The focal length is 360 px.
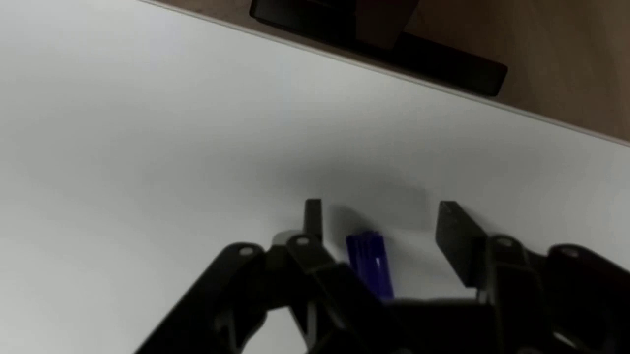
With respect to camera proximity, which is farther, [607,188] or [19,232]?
[19,232]

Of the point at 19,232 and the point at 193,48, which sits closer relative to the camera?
the point at 193,48

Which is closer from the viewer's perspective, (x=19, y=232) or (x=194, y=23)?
(x=194, y=23)

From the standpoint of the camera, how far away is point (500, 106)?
169 millimetres

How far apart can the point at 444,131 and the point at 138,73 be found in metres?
0.154

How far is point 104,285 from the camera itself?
204 mm

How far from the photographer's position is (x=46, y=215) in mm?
201

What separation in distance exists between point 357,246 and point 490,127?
0.278 feet

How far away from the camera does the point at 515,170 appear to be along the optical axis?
0.565 ft

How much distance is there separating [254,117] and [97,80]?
0.083 metres

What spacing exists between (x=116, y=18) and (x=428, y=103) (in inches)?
6.21

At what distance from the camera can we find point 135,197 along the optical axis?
7.62 inches

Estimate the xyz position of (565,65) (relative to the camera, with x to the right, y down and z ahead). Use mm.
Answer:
(542, -248, 790)

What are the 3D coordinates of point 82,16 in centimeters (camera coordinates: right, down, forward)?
(-11.7, -8.1, 18.0)

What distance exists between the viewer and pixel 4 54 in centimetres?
18.7

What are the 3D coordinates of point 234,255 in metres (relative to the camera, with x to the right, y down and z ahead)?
(-0.026, 0.024, 0.113)

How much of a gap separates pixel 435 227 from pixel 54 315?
22.1cm

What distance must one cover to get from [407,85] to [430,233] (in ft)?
0.242

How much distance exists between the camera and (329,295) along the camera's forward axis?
8.9cm

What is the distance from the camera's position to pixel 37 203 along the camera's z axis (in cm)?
20.0

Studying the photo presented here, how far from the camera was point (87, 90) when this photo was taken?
0.610 ft
